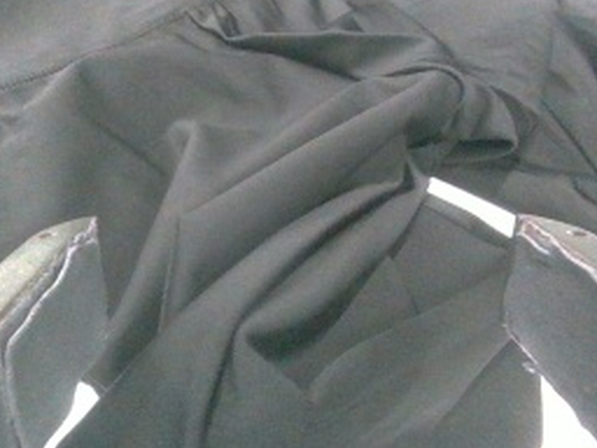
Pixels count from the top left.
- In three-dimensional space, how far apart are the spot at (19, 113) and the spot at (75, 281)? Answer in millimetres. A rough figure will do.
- 129 mm
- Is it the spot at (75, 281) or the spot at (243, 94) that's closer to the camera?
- the spot at (75, 281)
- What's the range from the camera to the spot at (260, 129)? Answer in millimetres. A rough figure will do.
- 192 mm
